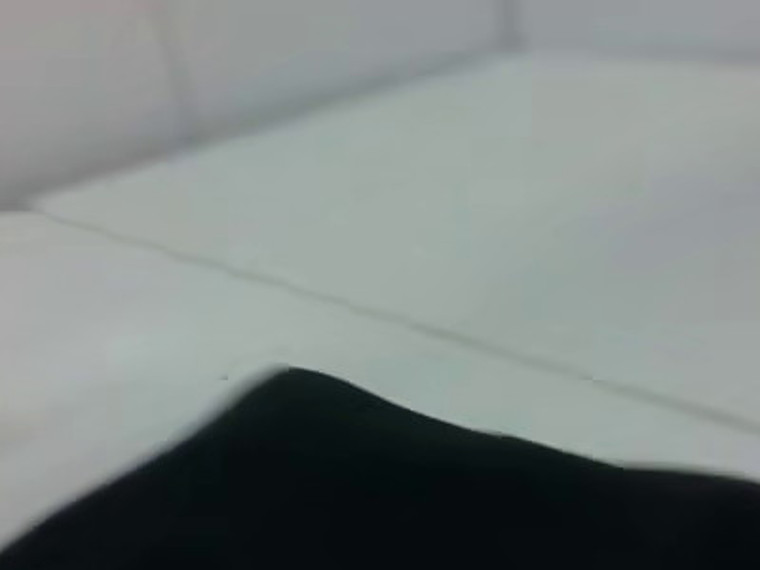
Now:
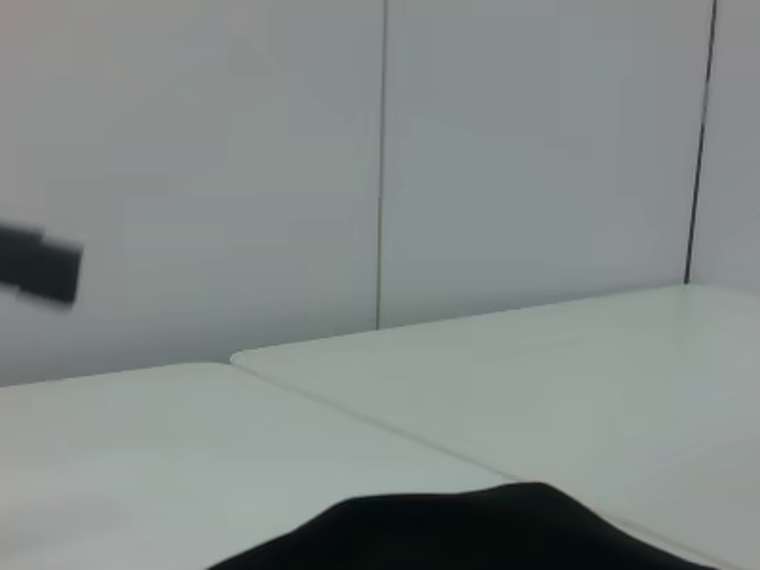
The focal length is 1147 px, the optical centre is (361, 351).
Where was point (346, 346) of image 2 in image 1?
[152, 171]
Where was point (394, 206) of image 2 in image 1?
[182, 9]
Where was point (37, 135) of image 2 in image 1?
out of view
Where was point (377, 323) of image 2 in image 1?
[190, 141]
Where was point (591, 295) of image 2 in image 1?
[410, 76]
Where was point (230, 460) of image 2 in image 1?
[24, 319]
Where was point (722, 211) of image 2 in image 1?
out of view
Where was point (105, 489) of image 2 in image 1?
out of view
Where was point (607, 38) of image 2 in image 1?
out of view
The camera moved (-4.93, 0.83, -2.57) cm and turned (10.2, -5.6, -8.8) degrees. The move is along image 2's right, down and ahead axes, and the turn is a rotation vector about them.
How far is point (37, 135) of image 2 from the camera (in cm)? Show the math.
Match in image 1: out of view, so can't triangulate
Depth ≈ 84.7 cm
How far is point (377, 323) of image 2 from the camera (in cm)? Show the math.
Match in image 1: (190, 141)
Lens distortion: small
Corrected for the turn = (190, 141) rotated by (-10.2, 5.6, 8.8) degrees = (323, 333)
Parallax in x = 323 - 377 = -54 px
Pixels from centre = 323 - 361 = -38 px
Depth = (focal length * move right - pixels from centre * move ahead) / parallax = (1147 * (-4.93) - (-38) * (-2.57)) / (-54) = (-5654.71 - 97.66) / (-54) = -5752.37 / (-54) = 106.5 cm
